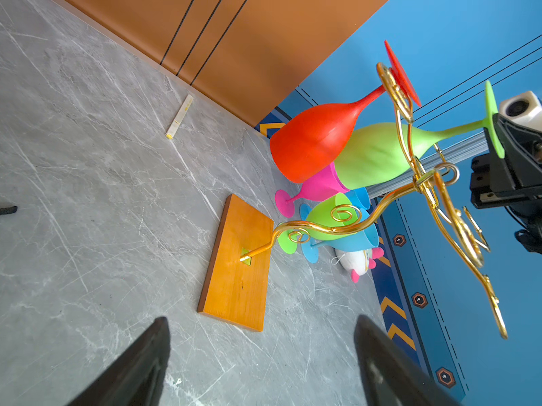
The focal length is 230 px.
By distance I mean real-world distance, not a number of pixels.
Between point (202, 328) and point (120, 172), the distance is 10 inches.
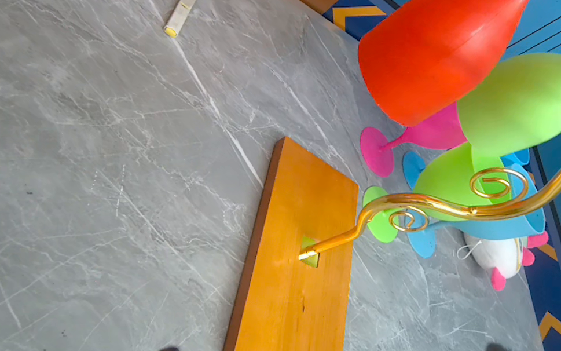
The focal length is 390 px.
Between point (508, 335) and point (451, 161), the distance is 16 inches.
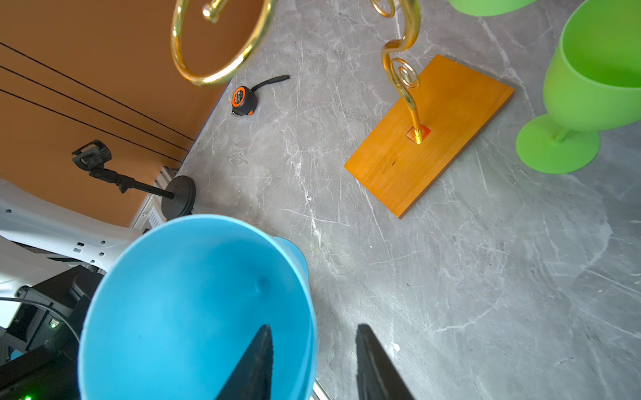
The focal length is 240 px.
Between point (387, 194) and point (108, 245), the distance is 18 inches.
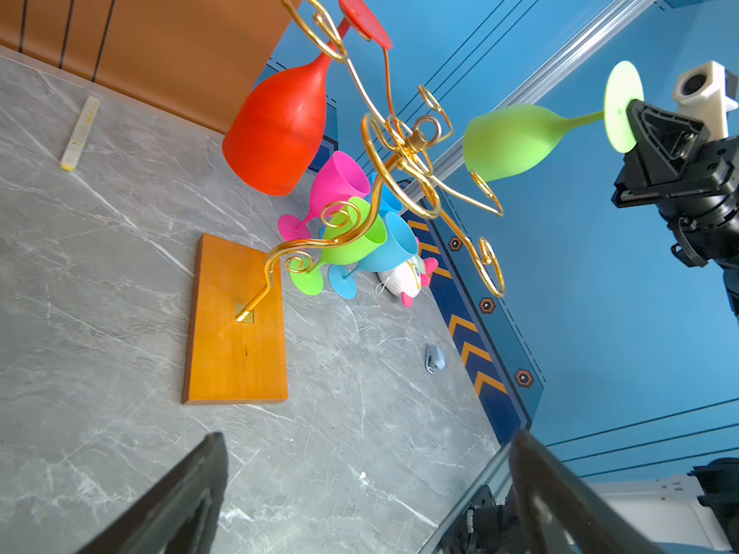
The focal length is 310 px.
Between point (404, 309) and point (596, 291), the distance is 18 inches.
